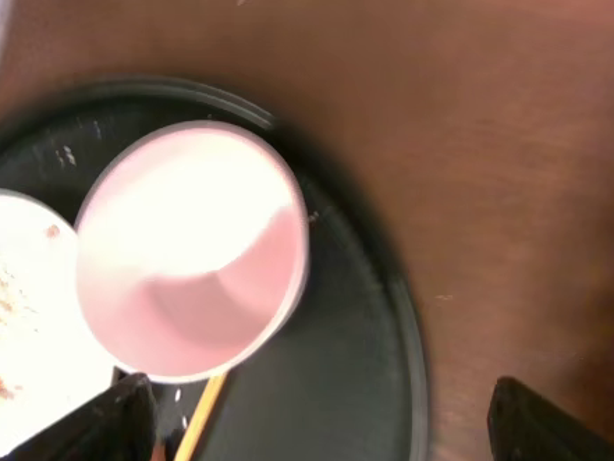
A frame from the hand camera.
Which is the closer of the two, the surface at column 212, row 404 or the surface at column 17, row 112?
The surface at column 212, row 404.

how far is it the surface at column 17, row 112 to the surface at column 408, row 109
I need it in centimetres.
Approximately 26.6 cm.

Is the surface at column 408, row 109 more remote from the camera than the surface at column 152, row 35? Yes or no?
No.

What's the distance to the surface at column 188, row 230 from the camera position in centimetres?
Approximately 26.5 cm.

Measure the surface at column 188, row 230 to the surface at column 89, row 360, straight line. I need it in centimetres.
Approximately 9.8 cm.

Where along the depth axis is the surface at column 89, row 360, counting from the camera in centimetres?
Approximately 26.9 cm.

